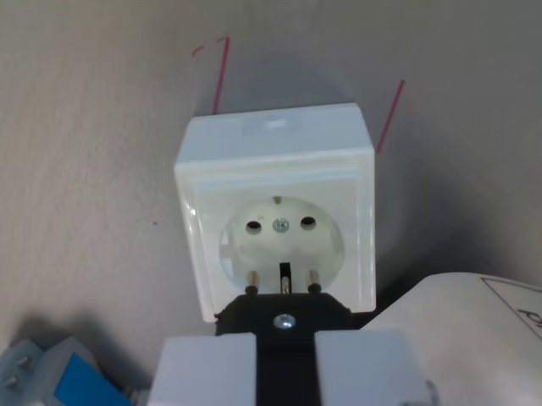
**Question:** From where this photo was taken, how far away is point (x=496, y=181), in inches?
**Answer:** 8.1 in.

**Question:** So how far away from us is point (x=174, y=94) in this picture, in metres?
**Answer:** Point (x=174, y=94) sits about 0.191 m away.

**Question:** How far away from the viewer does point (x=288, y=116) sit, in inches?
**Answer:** 7.2 in.

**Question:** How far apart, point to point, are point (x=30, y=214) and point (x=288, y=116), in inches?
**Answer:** 4.6 in or so.

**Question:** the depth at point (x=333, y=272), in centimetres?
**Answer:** Depth: 16.8 cm.

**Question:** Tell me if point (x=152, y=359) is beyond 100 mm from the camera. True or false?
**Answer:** True.

